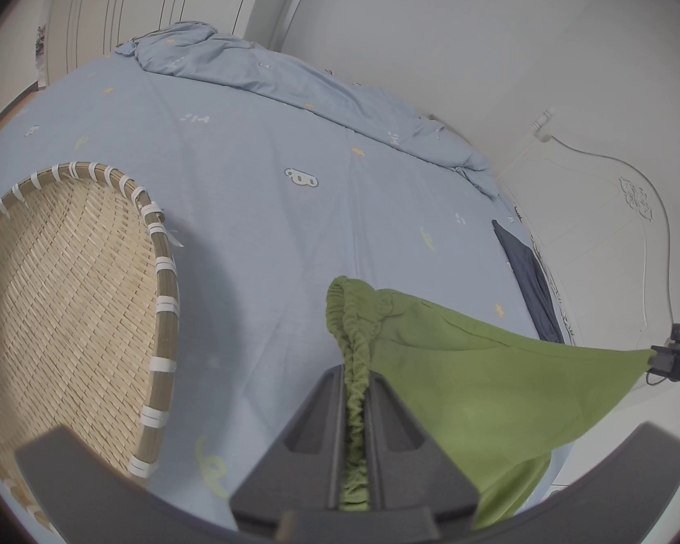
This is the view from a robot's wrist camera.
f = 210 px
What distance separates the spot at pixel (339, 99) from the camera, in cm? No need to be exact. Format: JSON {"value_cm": 45}
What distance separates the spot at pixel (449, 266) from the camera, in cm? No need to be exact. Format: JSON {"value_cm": 35}
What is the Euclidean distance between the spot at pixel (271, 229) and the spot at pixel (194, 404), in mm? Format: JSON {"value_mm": 186}
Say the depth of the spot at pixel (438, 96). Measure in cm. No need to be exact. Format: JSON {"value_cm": 111}
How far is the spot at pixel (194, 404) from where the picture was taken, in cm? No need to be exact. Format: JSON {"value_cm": 13}
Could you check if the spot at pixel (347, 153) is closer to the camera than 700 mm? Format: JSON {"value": true}
